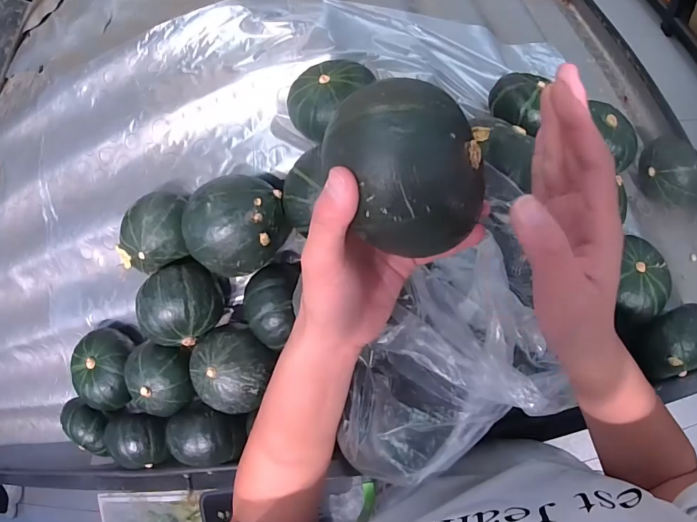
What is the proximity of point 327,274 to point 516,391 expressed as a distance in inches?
5.65

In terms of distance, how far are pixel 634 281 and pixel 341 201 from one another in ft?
1.053

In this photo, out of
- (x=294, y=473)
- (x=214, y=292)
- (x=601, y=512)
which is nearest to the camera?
(x=601, y=512)

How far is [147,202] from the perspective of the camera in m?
0.417

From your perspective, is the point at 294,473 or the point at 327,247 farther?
the point at 294,473

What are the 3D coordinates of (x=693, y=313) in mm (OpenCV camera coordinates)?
(335, 41, 329)

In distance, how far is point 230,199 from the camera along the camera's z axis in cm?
38.7

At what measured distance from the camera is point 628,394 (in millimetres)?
218

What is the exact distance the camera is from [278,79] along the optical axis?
1.497 ft

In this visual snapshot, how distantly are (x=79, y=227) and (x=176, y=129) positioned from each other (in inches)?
7.41

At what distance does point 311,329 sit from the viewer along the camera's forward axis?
241 millimetres

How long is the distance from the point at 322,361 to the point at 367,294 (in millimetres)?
48

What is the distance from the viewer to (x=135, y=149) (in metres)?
0.486

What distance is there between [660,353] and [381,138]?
13.70 inches

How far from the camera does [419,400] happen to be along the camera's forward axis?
27.8 cm

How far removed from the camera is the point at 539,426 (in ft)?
1.404

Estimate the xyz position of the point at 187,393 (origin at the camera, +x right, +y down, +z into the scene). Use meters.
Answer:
(-0.173, 0.137, 0.429)

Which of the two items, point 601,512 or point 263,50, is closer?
point 601,512

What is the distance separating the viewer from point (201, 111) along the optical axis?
471 mm

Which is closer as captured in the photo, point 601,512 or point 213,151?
point 601,512

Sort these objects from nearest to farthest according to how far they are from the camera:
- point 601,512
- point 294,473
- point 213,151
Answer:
point 601,512
point 294,473
point 213,151

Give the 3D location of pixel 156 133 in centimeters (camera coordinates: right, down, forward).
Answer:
(-23.1, -15.8, 48.1)

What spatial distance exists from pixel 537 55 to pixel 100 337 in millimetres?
706
